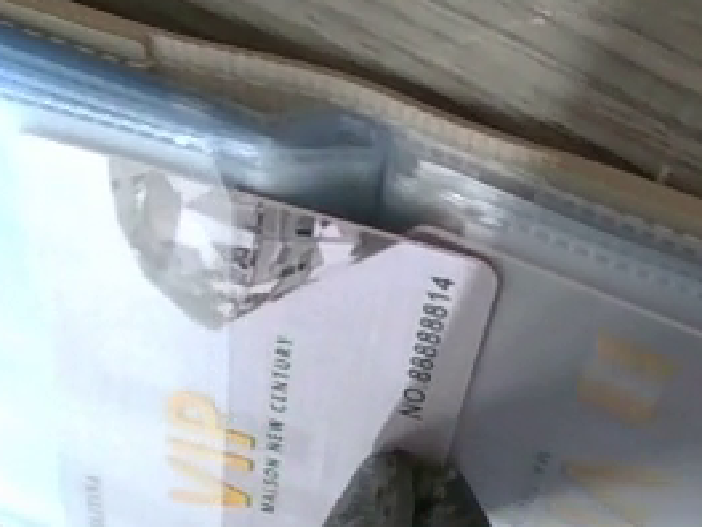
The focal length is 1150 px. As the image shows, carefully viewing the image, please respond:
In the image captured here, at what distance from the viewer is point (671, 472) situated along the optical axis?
132 millimetres

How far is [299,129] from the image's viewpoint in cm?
12.3

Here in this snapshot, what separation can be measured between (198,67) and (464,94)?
2.9 cm

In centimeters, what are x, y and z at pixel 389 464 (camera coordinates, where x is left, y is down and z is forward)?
(-0.5, 2.5, 13.9)

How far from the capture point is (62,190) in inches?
5.29

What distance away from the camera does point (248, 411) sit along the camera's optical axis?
0.15m

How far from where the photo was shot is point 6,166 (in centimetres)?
13.5

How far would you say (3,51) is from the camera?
128 mm

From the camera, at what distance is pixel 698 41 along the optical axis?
10.4 centimetres

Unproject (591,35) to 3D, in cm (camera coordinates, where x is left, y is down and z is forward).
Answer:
(-2.3, -2.1, 10.8)

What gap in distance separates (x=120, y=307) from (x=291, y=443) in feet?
0.09

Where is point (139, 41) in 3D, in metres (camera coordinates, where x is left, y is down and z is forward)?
(0.022, -0.023, 0.127)

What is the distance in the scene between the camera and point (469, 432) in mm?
138

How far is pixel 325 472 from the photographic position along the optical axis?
0.15 meters
